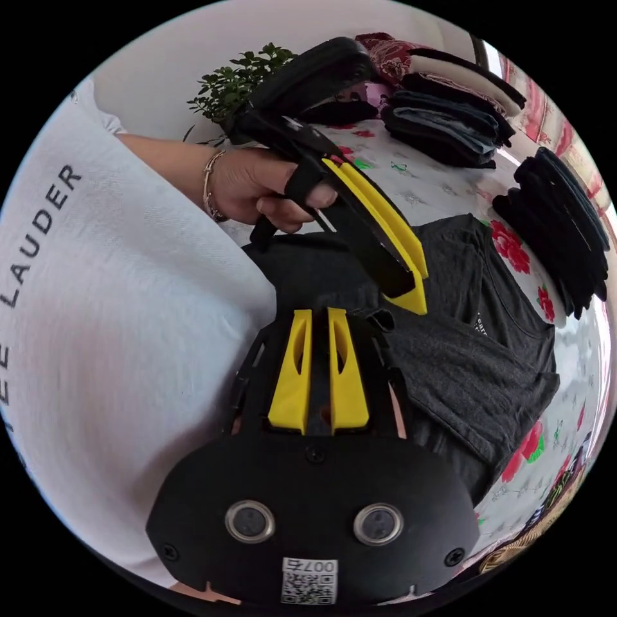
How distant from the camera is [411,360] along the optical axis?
0.686 ft

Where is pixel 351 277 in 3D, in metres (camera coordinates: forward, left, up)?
(0.263, -0.064, 0.055)

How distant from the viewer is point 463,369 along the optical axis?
0.629 feet

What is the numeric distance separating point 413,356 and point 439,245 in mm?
210

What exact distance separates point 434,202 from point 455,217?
6.9 cm

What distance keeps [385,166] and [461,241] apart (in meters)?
0.317

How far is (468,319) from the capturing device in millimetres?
214

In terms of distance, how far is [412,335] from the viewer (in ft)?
0.714

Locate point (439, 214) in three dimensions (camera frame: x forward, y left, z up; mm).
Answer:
(302, -289, 220)

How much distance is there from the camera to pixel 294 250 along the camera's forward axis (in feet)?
0.971

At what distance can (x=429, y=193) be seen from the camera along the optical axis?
0.329 metres

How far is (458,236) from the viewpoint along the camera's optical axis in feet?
0.859

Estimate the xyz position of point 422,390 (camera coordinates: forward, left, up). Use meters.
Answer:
(0.192, -0.145, -0.097)

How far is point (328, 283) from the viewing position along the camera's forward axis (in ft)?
0.864

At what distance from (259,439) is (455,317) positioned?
0.293 m

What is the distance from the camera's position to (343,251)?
285 millimetres
